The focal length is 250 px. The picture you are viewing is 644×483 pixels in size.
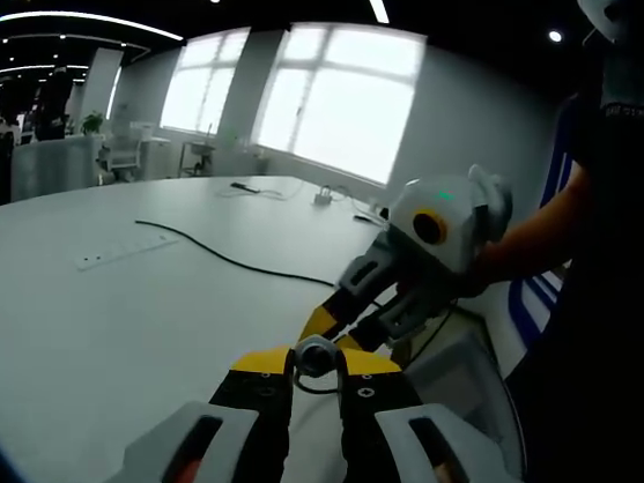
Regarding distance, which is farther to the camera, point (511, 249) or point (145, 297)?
point (145, 297)

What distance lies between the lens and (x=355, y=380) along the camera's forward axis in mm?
80

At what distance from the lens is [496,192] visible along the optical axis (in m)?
0.136

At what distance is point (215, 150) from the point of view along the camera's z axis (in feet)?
5.026

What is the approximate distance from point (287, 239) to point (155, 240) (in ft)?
1.382

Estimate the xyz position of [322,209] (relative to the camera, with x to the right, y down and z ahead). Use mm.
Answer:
(0, -177, 1350)

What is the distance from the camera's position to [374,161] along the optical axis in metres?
2.417

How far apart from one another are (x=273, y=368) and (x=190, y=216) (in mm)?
788

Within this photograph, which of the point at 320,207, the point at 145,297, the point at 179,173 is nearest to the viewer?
the point at 145,297

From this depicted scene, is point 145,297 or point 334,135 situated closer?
point 145,297

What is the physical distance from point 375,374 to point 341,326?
0.329ft

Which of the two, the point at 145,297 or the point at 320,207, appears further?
the point at 320,207

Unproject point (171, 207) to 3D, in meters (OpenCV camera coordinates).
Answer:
(-0.542, -0.123, 0.757)

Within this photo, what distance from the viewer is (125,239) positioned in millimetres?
475

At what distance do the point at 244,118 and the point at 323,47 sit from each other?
1.399 m

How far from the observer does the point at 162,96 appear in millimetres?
3531

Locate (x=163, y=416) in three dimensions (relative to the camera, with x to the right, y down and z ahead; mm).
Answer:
(-184, 208, 186)

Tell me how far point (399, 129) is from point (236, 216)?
2053 mm

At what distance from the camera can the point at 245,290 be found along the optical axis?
48.5 centimetres

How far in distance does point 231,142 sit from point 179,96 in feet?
6.355

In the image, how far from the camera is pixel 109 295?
1.008 ft

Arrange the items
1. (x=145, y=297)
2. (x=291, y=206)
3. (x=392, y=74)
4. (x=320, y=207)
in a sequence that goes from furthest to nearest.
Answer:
(x=392, y=74)
(x=320, y=207)
(x=291, y=206)
(x=145, y=297)

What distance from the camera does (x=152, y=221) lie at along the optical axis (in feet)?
2.021
